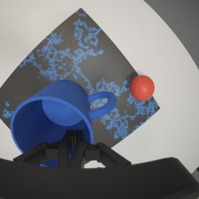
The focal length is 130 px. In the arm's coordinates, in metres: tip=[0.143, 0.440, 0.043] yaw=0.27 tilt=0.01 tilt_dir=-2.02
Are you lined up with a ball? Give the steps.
Ball: at (142, 87)
Going straight down, the gripper lands at: (79, 103)
Offset right in the picture ~ 0.096 m
Offset up in the picture ~ 0.035 m
Picture right, in the arm's axes = (cos(yaw), sin(yaw)) = (cos(0.27), sin(0.27)) = (0.964, 0.267)
Picture up, in the arm's axes = (-sin(yaw), cos(yaw)) = (-0.267, 0.964)
Move = offset right * picture right + offset up * picture up = 0.096 * (0.964, 0.267) + 0.035 * (-0.267, 0.964) = (0.083, 0.059) m
New position = tip + move = (0.143, 0.440) + (0.083, 0.059) = (0.226, 0.499) m
Distance to move = sqrt(0.083**2 + 0.059**2) = 0.102 m
Lined up (within 0.02 m)? 0.102 >= 0.02, so no
